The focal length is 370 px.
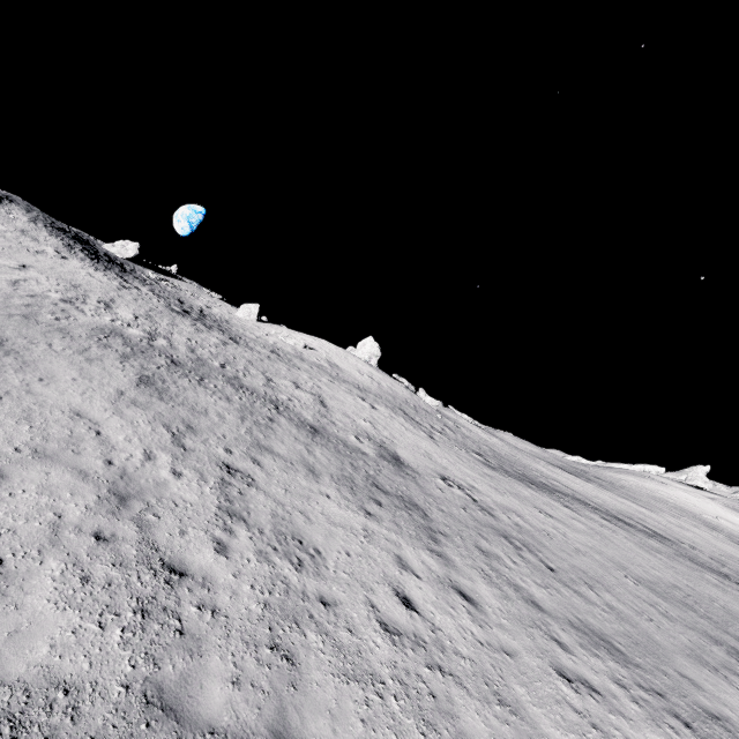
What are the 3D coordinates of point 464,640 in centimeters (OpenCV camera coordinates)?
(197, 559, 762)

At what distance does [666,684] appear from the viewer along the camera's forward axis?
9.01m

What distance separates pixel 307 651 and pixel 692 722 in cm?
888

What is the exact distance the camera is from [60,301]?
721 inches

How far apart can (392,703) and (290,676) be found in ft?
5.37

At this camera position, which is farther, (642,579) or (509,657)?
(642,579)

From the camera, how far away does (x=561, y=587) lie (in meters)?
11.7

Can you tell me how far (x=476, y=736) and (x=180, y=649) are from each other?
15.2 ft

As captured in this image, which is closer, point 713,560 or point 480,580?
point 480,580

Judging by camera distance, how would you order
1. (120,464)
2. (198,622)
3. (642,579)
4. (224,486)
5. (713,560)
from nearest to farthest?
(198,622)
(120,464)
(224,486)
(642,579)
(713,560)

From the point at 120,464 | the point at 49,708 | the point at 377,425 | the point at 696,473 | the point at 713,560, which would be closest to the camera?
the point at 49,708

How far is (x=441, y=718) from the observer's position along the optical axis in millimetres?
5727

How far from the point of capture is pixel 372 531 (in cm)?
1025

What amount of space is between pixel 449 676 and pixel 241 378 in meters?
16.0

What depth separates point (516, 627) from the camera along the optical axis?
874 cm

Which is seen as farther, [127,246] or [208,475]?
[127,246]

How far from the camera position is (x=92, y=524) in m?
6.48

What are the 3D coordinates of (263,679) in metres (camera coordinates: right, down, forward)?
(-1.48, 4.34, 5.18)

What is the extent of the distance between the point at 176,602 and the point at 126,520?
2.11m

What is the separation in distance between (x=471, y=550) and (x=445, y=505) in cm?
275

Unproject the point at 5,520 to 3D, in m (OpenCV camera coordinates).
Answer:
(-5.73, 2.37, 5.81)

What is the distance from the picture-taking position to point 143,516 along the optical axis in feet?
23.7

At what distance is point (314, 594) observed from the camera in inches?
281
